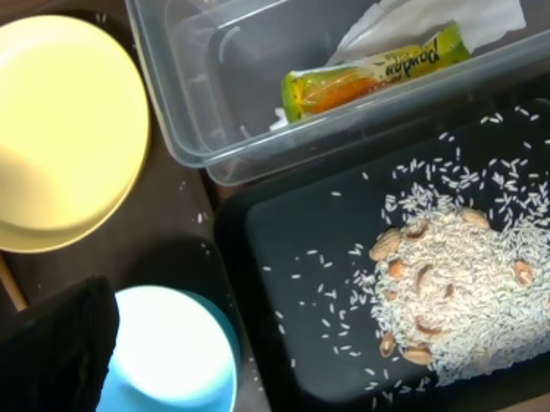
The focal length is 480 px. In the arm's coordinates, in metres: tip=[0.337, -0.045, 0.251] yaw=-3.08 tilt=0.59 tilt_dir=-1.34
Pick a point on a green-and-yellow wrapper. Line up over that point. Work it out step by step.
Green-and-yellow wrapper: at (318, 89)
Spot straight below the gripper: (384, 248)
Error right in the picture ≈ -0.044 m
Error up in the picture ≈ 0.108 m
Picture right, in the arm's axes = (cos(yaw), sin(yaw)) = (cos(-3.08), sin(-3.08)) = (-0.998, -0.062)
Picture up, in the arm's axes = (-sin(yaw), cos(yaw)) = (0.062, -0.998)
Move = error right × picture right + error up × picture up = -0.044 × (-0.998, -0.062) + 0.108 × (0.062, -0.998) = (0.051, -0.105) m
Target = tip + move = (0.337, -0.045) + (0.051, -0.105) = (0.388, -0.150) m
Length of the move = √(0.051² + (-0.105)²) = 0.117 m
Lined up before the move (within 0.02 m)? 0.117 ≥ 0.02, so no
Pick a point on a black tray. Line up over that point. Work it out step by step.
Black tray: at (286, 218)
Spot straight below the gripper: (384, 248)
Error right in the picture ≈ -0.074 m
Error up in the picture ≈ 0.021 m
Picture right, in the arm's axes = (cos(yaw), sin(yaw)) = (cos(-3.08), sin(-3.08)) = (-0.998, -0.062)
Picture up, in the arm's axes = (-sin(yaw), cos(yaw)) = (0.062, -0.998)
Move = error right × picture right + error up × picture up = -0.074 × (-0.998, -0.062) + 0.021 × (0.062, -0.998) = (0.075, -0.016) m
Target = tip + move = (0.337, -0.045) + (0.075, -0.016) = (0.412, -0.061) m
Length of the move = √(0.075² + (-0.016)²) = 0.077 m
Lined up before the move (within 0.02 m)? 0.077 ≥ 0.02, so no
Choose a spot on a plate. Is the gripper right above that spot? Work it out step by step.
Plate: at (41, 122)
Spot straight below the gripper: (384, 248)
Error right in the picture ≈ -0.282 m
Error up in the picture ≈ 0.096 m
Picture right, in the arm's axes = (cos(yaw), sin(yaw)) = (cos(-3.08), sin(-3.08)) = (-0.998, -0.062)
Picture up, in the arm's axes = (-sin(yaw), cos(yaw)) = (0.062, -0.998)
Move = error right × picture right + error up × picture up = -0.282 × (-0.998, -0.062) + 0.096 × (0.062, -0.998) = (0.287, -0.078) m
Target = tip + move = (0.337, -0.045) + (0.287, -0.078) = (0.624, -0.123) m
Length of the move = √(0.287² + (-0.078)²) = 0.297 m
Lined up (within 0.02 m)? 0.297 ≥ 0.02, so no
